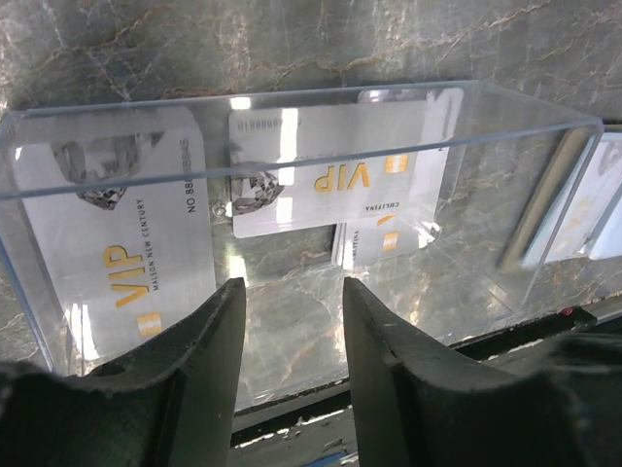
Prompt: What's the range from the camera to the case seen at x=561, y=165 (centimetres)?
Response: 24.6 cm.

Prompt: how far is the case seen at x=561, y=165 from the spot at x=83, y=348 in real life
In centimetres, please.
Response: 26.1 cm.

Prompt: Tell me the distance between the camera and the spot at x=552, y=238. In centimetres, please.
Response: 27.8 cm.

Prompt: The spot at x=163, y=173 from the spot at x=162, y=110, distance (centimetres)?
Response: 2.5 cm.

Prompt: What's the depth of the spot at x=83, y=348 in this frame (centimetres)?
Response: 15.6 cm.

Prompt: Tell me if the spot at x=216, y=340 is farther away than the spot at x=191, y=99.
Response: No.

